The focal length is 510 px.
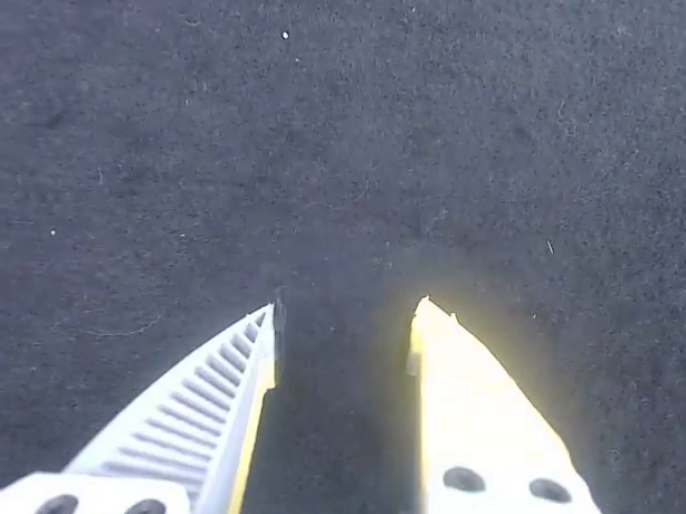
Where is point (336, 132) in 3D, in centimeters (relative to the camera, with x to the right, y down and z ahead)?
(-0.2, -3.9, 15.7)

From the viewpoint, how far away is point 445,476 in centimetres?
7.6

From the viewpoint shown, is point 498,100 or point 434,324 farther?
point 498,100

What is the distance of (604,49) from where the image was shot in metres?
0.172

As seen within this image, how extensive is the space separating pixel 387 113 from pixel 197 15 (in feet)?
0.206

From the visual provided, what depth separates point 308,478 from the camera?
0.167 meters

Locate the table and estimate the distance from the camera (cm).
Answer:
[325,120], 15.6 cm

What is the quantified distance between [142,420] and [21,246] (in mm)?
86

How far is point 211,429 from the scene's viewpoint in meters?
0.086

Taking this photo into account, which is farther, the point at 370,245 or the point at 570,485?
the point at 370,245

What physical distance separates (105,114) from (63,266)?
45mm

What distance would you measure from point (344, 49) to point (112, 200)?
0.271ft

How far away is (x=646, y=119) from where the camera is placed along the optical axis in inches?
6.98

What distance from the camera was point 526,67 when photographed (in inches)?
6.56

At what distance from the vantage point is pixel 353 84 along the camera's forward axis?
0.513ft

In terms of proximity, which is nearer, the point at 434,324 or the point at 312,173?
the point at 434,324

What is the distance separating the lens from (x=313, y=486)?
0.550ft

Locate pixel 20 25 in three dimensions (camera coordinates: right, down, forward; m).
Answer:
(-0.089, -0.064, 0.137)
